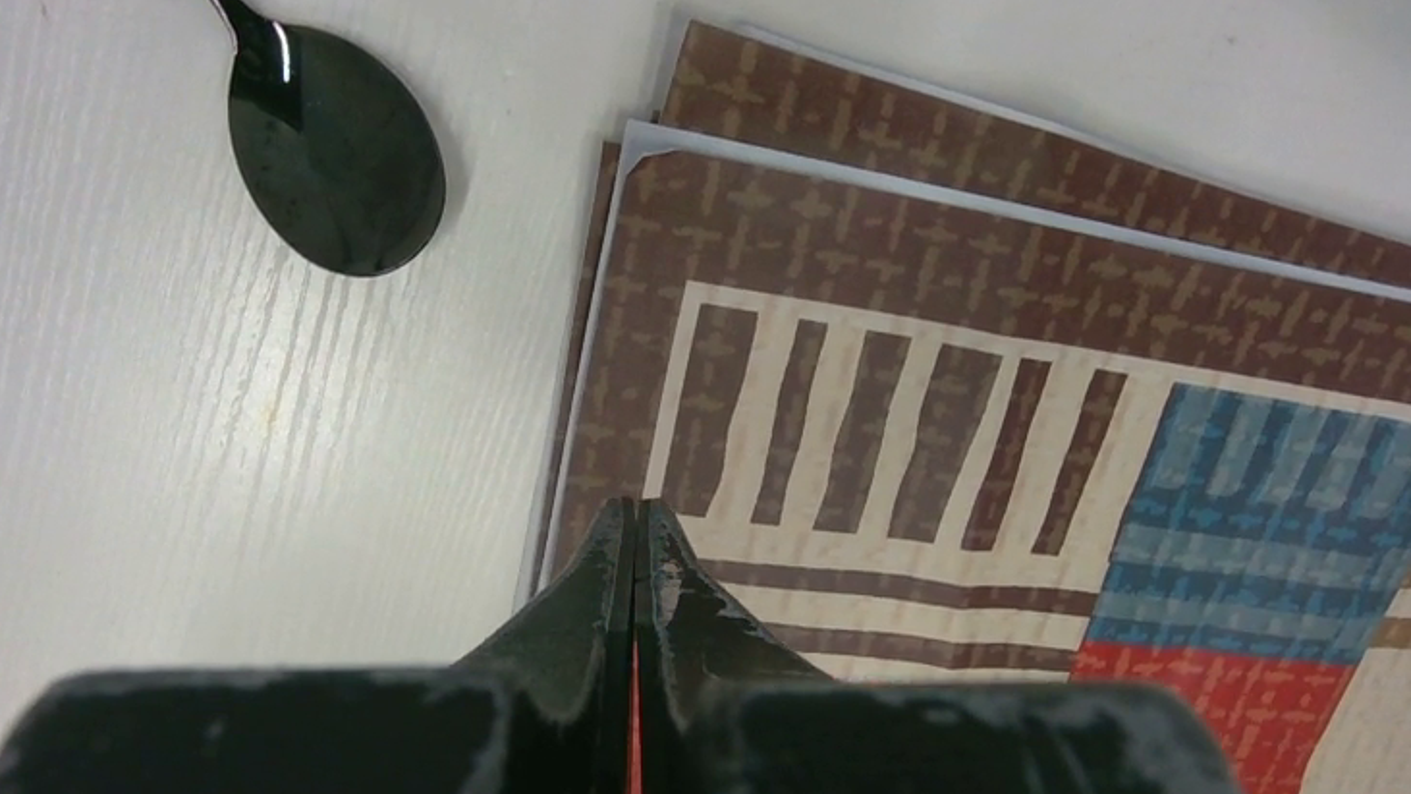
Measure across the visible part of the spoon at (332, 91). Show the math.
Actual size ≈ 3.5 cm
Edges: (231, 125), (390, 72)
Apparent size = √((390 - 231)² + (125 - 72)²) = 168 px
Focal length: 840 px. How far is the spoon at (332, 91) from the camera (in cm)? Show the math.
Depth = focal length × actual size / apparent size = 840 × 3.5 / 168 = 17.5 cm
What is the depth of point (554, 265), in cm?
19.6
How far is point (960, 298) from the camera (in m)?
0.211
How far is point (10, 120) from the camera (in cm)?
16.9
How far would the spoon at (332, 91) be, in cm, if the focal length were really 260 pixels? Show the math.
Depth = focal length × actual size / apparent size = 260 × 3.5 / 168 = 5.4 cm
